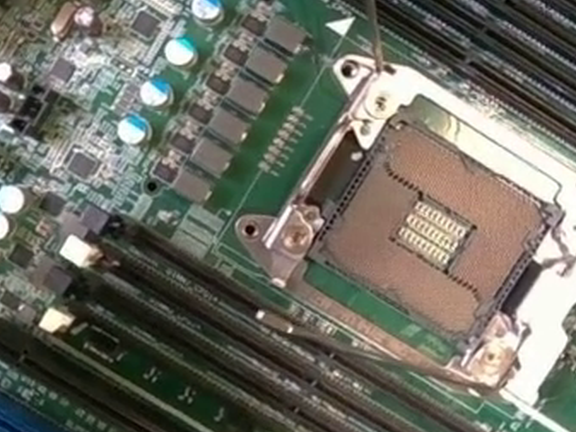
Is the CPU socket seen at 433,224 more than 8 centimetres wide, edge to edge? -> no
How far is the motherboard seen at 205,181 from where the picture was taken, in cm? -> Estimated at 20.0 centimetres.
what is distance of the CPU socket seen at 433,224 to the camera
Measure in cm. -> Maybe 20.5 centimetres.
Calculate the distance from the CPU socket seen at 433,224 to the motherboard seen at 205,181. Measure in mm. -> roughly 70 millimetres
